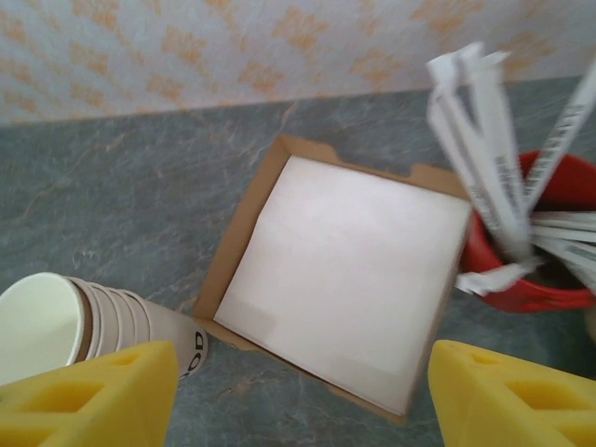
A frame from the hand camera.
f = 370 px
As the wrist camera sees it, which direction, right or left, takes the gripper away from contact with the red cup located at [570, 191]?
left
Going to the red cup located at [570, 191] and then back again, does the gripper move rightward first, in the camera's view?
yes
